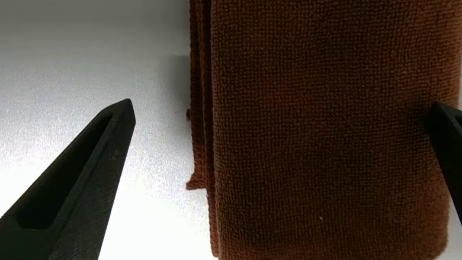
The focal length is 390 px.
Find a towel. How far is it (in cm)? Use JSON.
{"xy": [332, 93], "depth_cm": 12.9}
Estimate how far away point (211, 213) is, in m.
0.161
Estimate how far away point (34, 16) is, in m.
0.146
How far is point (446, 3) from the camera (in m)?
0.122
